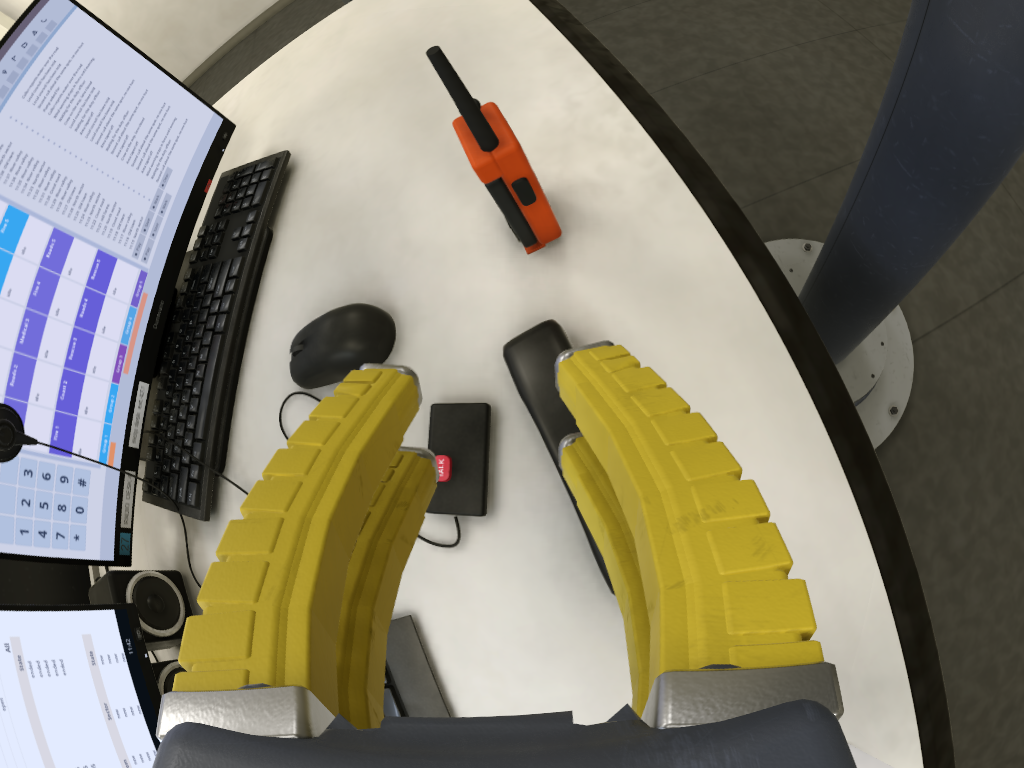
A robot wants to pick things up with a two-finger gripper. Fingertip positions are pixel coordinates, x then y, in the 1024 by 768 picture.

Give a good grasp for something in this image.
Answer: [[400, 82], [503, 76]]

